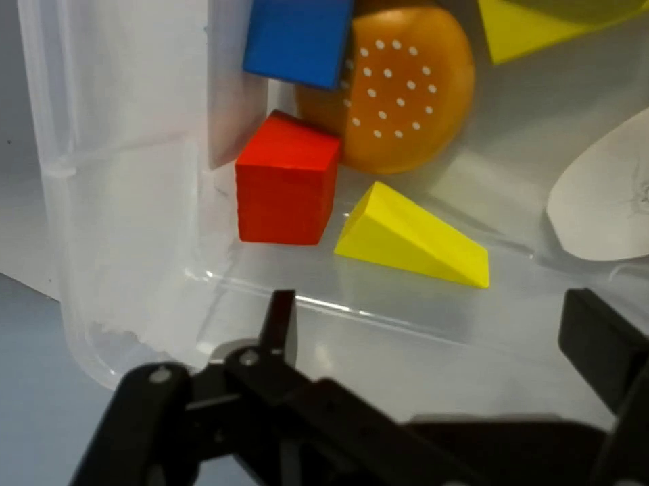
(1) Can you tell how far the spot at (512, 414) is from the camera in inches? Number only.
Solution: 11.0
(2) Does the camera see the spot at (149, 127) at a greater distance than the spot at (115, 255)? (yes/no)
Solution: No
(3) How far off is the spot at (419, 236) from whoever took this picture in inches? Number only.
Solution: 7.9
